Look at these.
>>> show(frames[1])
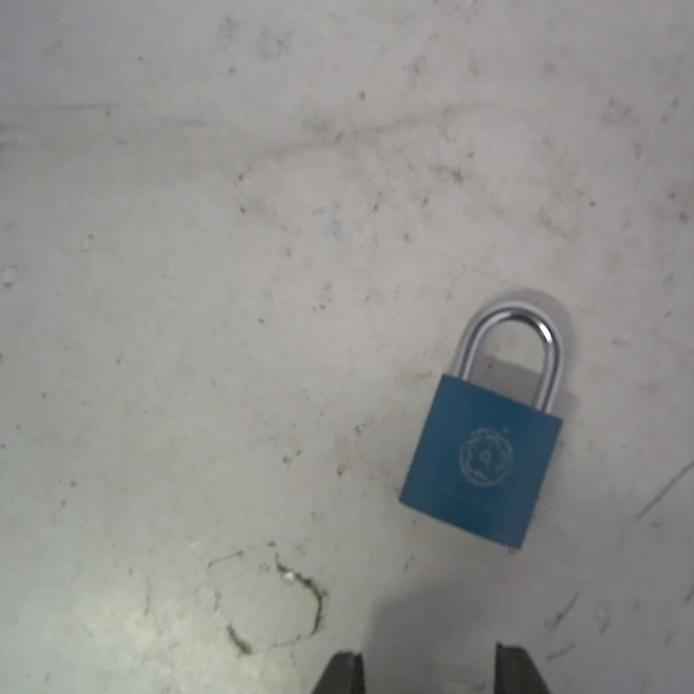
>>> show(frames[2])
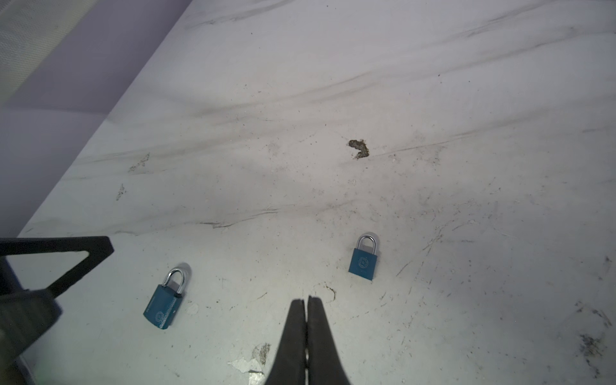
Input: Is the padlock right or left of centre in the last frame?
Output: left
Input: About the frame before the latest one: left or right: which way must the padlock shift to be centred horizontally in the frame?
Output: left
